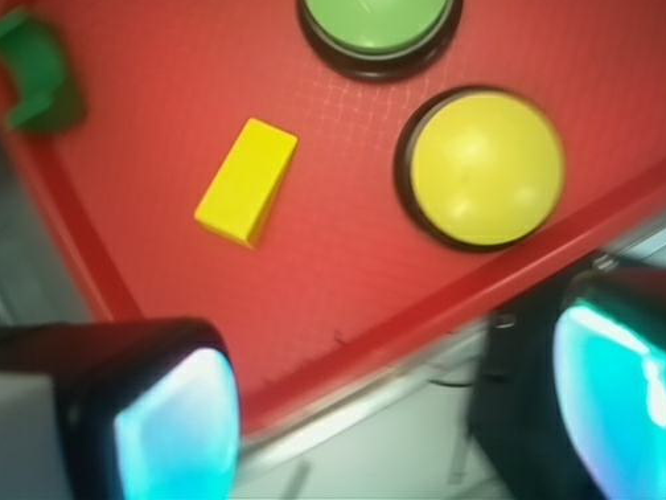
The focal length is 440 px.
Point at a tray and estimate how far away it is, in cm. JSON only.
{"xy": [632, 37], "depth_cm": 23.2}
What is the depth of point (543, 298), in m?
0.223
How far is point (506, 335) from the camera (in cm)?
22.4
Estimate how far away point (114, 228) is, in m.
0.241
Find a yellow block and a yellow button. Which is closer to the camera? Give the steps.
Yellow block: pixel (249, 183), depth ~ 21.9 cm
Yellow button: pixel (486, 166), depth ~ 19.4 cm
Comparison: 19.4 < 21.9
Closer to the camera: yellow button
